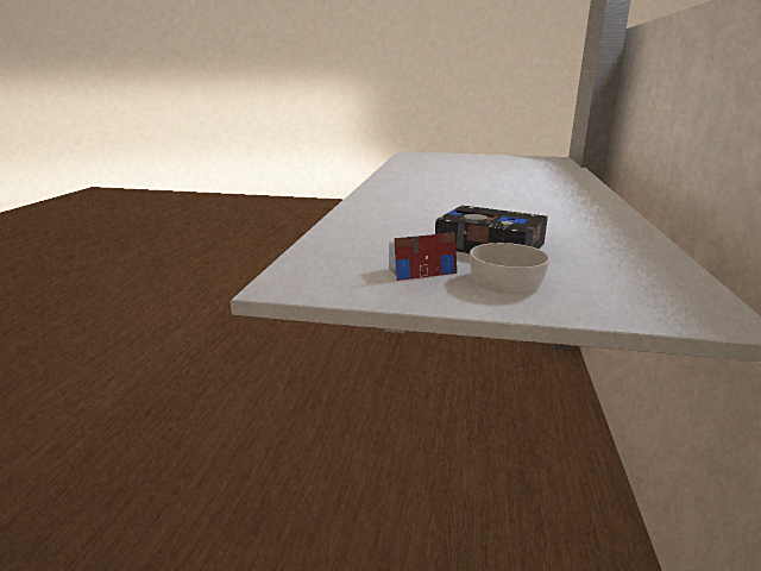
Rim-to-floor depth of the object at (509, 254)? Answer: 47 millimeters.
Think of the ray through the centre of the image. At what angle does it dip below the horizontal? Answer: 22°.
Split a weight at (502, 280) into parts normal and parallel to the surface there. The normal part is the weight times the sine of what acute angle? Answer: 11°.
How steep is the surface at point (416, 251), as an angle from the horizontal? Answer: 75°.
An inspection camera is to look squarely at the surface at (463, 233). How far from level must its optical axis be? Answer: 0°.
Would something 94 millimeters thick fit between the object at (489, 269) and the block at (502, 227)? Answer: No.
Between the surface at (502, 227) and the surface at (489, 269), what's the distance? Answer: 203 millimeters.
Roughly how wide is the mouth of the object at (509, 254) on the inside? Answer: 136 millimeters.
